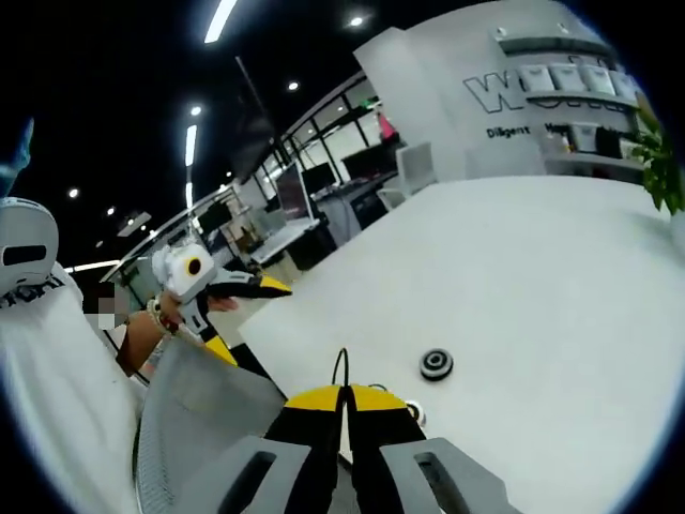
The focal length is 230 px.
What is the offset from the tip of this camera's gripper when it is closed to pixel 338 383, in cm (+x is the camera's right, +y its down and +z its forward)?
(-1.4, 10.0, 17.6)

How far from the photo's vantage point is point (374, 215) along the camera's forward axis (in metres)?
2.310

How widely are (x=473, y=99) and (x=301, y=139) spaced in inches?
134.29

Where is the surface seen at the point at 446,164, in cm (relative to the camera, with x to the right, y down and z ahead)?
(111.2, -119.0, 209.7)

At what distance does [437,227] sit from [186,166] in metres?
3.876

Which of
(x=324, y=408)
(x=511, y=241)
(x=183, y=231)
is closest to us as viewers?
(x=324, y=408)

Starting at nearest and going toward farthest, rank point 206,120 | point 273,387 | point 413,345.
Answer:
point 413,345 < point 273,387 < point 206,120

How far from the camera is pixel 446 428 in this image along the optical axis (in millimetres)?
181

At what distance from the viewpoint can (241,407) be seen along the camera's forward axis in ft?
0.849

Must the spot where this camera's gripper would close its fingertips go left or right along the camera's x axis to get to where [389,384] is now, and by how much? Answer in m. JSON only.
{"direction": "right", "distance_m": 0.053}

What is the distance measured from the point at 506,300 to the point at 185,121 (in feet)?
11.250

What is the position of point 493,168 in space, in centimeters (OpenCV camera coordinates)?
(83.9, -58.9, 97.6)

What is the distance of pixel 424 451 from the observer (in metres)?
0.046

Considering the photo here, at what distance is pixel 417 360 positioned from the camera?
28.2cm

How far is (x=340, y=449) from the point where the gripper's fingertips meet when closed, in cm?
16.6

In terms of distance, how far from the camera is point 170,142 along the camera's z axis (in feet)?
6.723

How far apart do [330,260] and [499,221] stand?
53.0cm

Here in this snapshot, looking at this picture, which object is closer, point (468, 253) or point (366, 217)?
point (468, 253)

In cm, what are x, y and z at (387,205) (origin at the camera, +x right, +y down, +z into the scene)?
(37.2, -59.3, 189.4)

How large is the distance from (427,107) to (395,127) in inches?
18.23

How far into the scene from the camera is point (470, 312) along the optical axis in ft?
1.011

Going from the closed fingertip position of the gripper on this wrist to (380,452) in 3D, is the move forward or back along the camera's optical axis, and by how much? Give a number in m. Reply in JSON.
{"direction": "back", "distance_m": 0.077}

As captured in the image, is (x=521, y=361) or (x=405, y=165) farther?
(x=405, y=165)

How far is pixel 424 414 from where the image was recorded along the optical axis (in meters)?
0.200

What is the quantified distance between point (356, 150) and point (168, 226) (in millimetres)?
4651

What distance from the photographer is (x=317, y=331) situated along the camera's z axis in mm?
434

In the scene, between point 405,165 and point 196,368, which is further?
point 405,165
